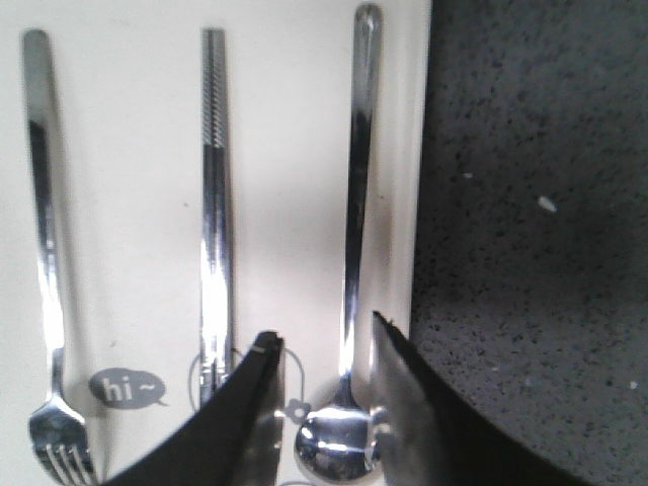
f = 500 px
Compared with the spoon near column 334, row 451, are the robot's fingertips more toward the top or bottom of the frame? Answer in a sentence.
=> The robot's fingertips are nearer the top of the frame than the spoon near column 334, row 451.
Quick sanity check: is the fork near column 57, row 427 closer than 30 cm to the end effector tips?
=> yes
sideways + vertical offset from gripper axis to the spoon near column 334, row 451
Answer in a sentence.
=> In the tool frame, pointing the fingers straight at the spoon near column 334, row 451 calls for a shift of 0.1 in to the right and 3.3 in down.
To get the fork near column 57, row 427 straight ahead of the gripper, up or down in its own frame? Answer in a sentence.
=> To aim directly at the fork near column 57, row 427, the end effector must shift, in its own frame, down.
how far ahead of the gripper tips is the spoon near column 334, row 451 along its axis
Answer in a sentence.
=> Along where the gripper points, the separation between its tips and the spoon near column 334, row 451 is 2.4 in.
